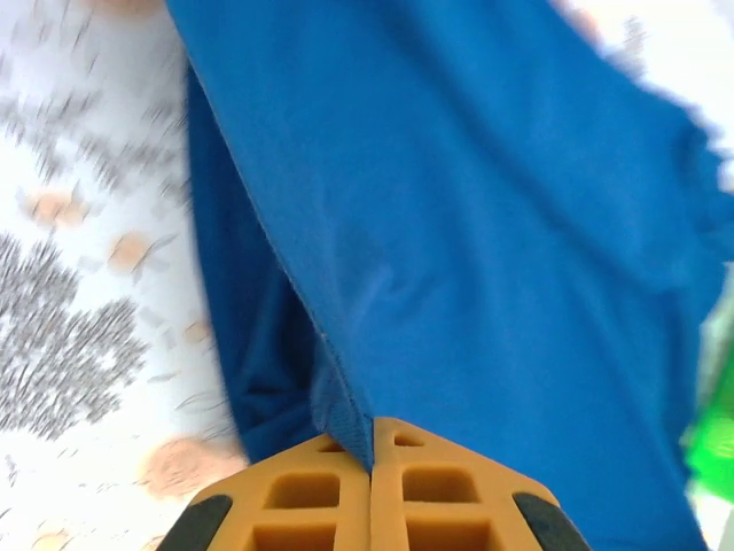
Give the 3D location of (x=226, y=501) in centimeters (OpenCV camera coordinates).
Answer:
(-1.9, 3.1, 6.3)

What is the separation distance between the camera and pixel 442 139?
0.25 meters

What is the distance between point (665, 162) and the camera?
0.38 m

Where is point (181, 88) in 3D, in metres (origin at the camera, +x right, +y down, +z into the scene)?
(-0.071, -0.074, 0.178)

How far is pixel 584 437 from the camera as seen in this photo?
0.35 meters

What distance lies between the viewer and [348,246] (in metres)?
0.23

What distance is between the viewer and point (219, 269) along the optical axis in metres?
0.20

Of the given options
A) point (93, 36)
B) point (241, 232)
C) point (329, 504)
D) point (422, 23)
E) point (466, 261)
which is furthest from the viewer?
point (466, 261)

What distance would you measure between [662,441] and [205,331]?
1.332ft

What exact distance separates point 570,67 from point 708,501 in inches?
23.77

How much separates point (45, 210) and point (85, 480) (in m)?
0.11

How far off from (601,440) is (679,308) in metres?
0.14

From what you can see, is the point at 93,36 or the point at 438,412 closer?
the point at 93,36

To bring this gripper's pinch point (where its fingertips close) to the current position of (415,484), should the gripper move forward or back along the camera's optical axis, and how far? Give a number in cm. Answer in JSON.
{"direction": "back", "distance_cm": 2.1}

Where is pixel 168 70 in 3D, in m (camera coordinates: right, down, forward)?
(-0.075, -0.080, 0.174)

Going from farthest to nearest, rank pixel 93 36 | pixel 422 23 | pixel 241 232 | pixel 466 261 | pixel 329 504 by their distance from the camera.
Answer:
pixel 466 261 → pixel 422 23 → pixel 241 232 → pixel 93 36 → pixel 329 504

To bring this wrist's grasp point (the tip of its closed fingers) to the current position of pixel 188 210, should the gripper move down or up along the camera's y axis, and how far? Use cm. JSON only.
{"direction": "up", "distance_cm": 6.2}

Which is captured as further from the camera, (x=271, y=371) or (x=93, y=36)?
(x=271, y=371)

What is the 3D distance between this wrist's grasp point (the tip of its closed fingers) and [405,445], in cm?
1.6

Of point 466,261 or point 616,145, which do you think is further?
point 616,145

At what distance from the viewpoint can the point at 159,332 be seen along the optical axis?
0.19 meters

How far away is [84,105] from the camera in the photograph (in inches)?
6.34

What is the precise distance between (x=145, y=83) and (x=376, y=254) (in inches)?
5.09

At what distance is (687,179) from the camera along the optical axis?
39.7cm

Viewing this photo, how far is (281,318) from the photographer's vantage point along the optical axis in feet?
0.68

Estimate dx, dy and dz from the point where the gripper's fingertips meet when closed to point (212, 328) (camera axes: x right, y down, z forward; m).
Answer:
(-0.068, -0.011, 0.105)
